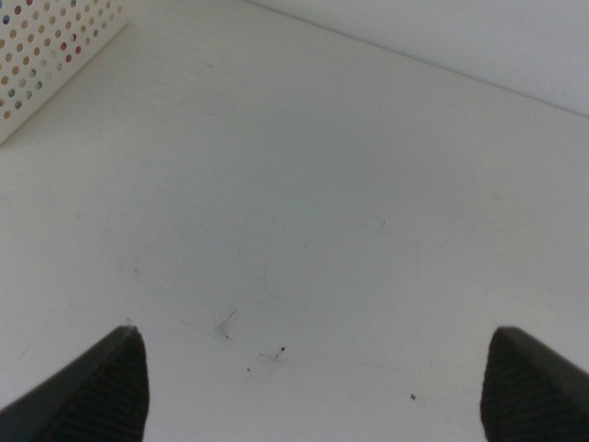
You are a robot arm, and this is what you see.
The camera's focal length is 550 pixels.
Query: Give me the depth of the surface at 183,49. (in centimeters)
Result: 64.4 centimeters
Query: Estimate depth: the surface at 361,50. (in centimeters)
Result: 64.0 centimeters
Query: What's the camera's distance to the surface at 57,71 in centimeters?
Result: 58.4 centimeters
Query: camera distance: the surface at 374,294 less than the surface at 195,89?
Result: yes
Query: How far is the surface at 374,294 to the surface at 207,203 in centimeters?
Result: 17.4 centimeters
